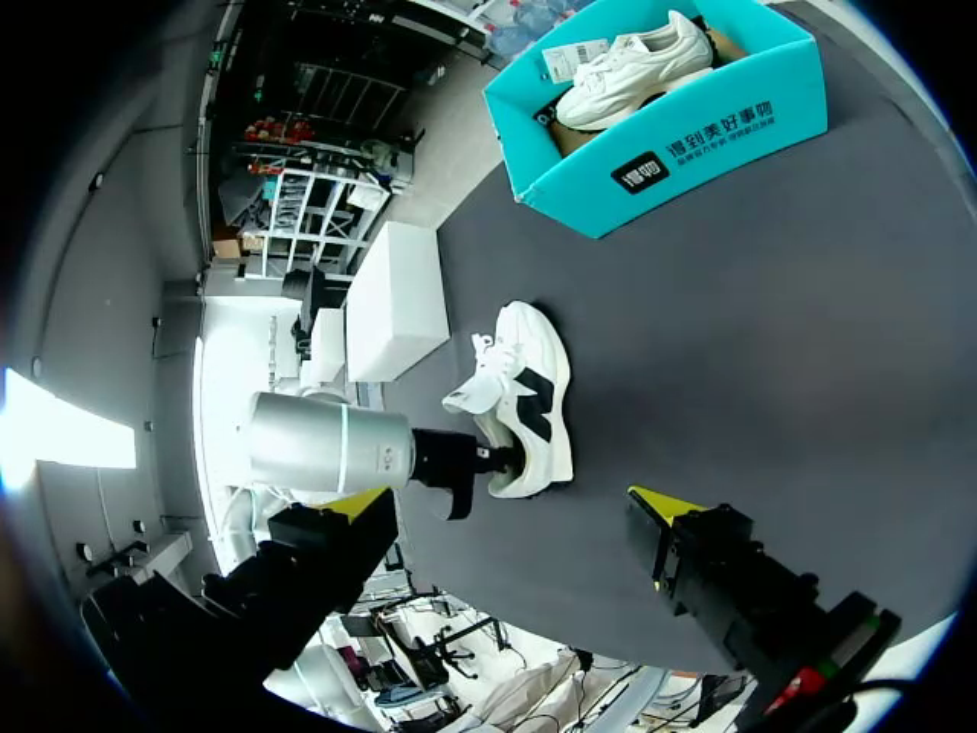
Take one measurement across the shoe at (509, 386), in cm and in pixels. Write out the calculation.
Physical size ~ 24.3 cm
Edge pixels: (482, 336), (559, 480)
Size in pixels = sqrt((559 - 482)**2 + (480 - 336)**2) = 163 px
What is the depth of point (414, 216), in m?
2.65
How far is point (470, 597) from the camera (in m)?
0.68
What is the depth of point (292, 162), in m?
2.10
